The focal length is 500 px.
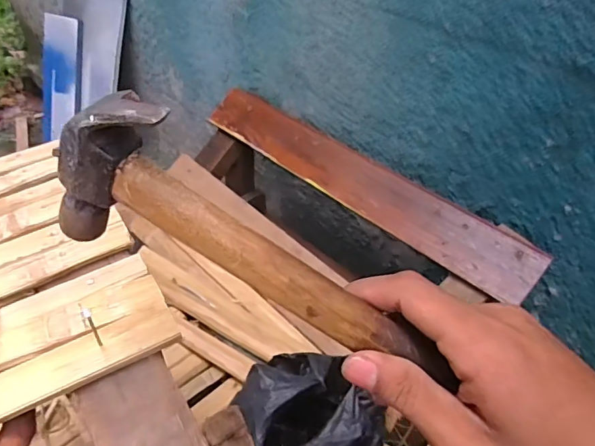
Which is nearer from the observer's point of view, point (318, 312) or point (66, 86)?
point (318, 312)

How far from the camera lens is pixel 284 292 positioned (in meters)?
0.22

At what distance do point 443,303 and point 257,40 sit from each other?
852mm

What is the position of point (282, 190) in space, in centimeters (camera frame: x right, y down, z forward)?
(-3.5, -7.5, 113.3)

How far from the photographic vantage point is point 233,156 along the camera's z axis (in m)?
0.96

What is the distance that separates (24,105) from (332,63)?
1698 mm

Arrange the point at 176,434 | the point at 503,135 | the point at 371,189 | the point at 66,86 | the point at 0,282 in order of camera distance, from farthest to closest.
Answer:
the point at 66,86 → the point at 371,189 → the point at 503,135 → the point at 0,282 → the point at 176,434

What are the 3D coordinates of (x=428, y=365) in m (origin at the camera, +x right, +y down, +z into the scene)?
(0.058, 0.063, 0.223)

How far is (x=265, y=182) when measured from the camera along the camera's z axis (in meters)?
1.16

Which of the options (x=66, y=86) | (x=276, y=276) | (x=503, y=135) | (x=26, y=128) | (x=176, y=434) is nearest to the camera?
(x=276, y=276)

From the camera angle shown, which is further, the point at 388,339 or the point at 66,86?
the point at 66,86

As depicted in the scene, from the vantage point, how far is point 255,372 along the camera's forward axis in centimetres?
51.3

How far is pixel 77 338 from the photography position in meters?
0.31

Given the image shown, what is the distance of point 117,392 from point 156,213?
143 mm

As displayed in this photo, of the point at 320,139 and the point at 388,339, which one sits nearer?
the point at 388,339

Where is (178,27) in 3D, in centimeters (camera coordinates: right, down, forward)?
(-27.2, -44.6, 112.0)

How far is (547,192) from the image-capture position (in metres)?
0.68

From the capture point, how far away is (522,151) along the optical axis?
67.3cm

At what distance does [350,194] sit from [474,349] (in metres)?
0.60

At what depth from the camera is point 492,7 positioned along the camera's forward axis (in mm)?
605

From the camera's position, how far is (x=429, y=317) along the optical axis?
8.23 inches

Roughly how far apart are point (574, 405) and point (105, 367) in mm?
246

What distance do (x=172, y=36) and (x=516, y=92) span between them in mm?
817
